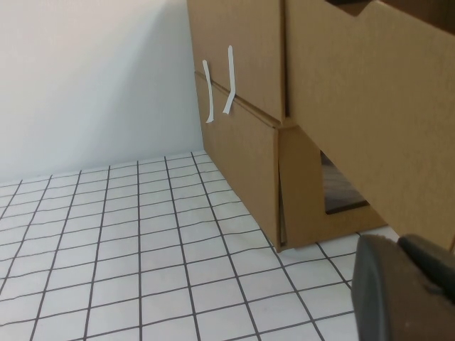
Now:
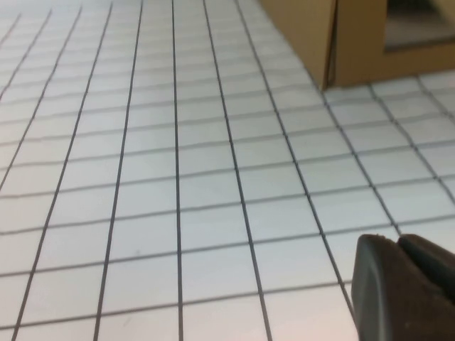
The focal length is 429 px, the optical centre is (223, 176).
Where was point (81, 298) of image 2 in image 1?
out of view
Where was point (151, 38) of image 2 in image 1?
[118, 207]
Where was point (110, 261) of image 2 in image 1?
out of view
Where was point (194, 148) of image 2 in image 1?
[158, 324]
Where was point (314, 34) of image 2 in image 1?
[264, 203]
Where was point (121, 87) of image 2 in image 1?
[88, 261]
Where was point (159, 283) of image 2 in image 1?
out of view
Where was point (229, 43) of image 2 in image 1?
[190, 208]
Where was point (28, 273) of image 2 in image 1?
out of view
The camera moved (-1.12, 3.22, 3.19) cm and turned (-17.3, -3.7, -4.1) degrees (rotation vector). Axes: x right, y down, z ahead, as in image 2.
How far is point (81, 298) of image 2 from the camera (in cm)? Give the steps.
Same point in image 1: out of view, so can't triangulate
Depth ≈ 26.3 cm
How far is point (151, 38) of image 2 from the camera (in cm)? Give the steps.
Same point in image 1: (118, 207)
Lens distortion: small
Corrected for the turn = (118, 207) rotated by (17.3, 3.7, 4.1) degrees = (147, 69)
Disparity in y = 69 − 38 = 31 px
Pixels from centre = 69 − 176 = -107 px
Depth = (focal length × move down − pixels from centre × move ahead) ÷ disparity = (429 × 3.22 − (-107) × 3.19) ÷ 31 = (1381.38 − (-341.33)) ÷ 31 = 1722.71 ÷ 31 = 55.6 cm
